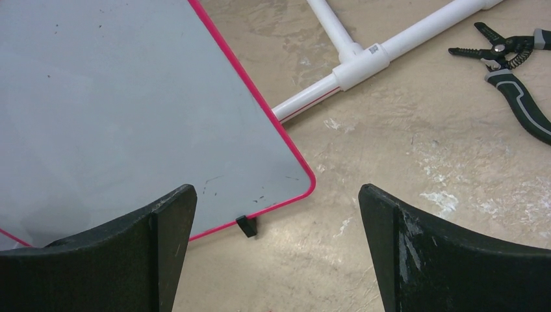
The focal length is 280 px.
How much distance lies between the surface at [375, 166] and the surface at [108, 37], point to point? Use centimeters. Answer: 28.6 centimeters
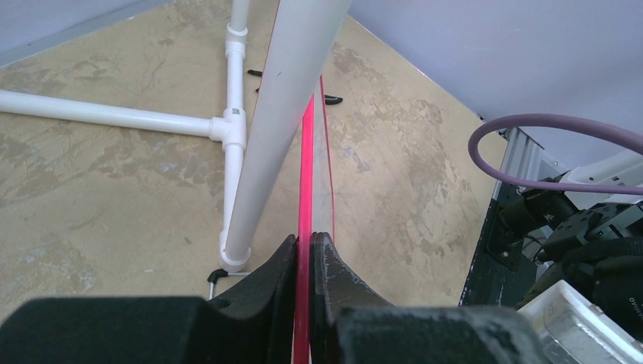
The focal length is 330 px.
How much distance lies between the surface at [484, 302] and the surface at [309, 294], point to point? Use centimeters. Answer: 49.4 centimeters
